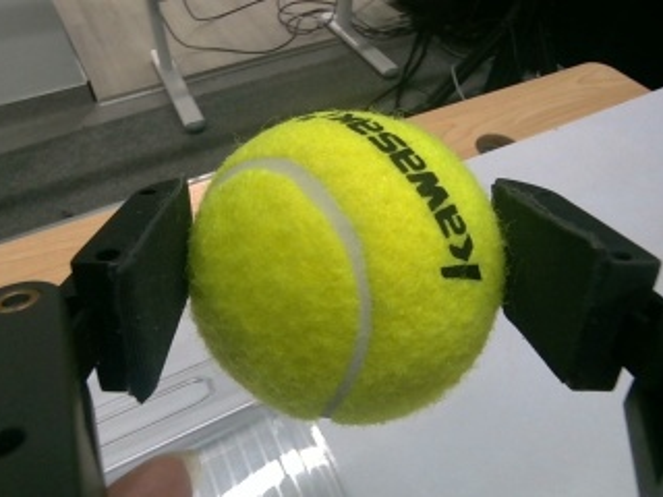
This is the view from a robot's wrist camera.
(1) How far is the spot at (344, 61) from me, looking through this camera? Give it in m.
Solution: 1.856 metres
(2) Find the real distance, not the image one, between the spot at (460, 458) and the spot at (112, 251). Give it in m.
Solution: 0.256 metres
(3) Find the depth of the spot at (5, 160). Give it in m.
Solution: 1.366 metres
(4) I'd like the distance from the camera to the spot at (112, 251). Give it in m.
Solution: 0.073 metres
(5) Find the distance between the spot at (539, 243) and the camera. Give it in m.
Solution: 0.087 metres
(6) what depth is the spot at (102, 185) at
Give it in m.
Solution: 1.328 metres
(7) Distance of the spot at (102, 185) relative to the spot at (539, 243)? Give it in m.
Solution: 1.454 metres
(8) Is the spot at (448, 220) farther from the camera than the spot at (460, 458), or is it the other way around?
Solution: The spot at (460, 458)
